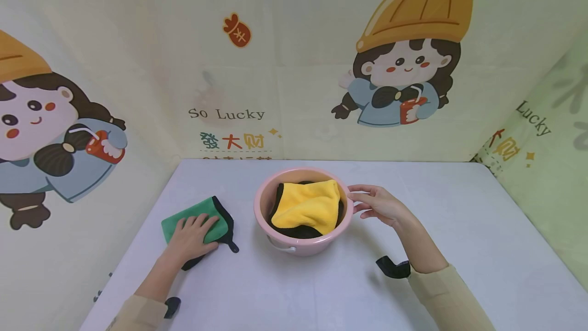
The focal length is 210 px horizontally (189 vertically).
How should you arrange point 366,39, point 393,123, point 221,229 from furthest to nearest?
point 393,123, point 221,229, point 366,39

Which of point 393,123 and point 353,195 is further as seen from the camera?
point 393,123

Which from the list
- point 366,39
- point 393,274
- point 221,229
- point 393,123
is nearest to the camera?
point 393,274

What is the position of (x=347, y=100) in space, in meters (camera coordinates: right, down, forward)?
(0.134, -0.186, 0.545)

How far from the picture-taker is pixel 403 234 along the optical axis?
1.215 feet

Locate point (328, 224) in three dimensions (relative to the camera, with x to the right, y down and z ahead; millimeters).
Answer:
(66, 130, 417)

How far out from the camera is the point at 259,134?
63.9 cm

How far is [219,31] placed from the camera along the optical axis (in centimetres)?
42.9

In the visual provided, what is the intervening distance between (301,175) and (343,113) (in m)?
0.235

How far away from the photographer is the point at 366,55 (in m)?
0.457

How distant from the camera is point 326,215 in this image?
41.9cm

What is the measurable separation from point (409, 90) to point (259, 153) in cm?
46.3

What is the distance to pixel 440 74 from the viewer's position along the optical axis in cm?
48.8

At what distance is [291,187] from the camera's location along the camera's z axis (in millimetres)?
481

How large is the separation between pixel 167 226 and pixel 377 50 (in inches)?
26.36

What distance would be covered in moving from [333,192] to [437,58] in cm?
39.5

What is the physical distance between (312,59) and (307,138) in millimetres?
241

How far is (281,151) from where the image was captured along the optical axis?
69.0 centimetres

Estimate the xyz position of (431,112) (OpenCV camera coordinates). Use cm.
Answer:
(36.0, -15.4, 55.9)

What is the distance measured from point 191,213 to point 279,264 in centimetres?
27.0

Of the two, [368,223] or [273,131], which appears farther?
[273,131]

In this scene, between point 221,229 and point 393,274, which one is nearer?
point 393,274

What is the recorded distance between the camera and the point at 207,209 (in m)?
0.556
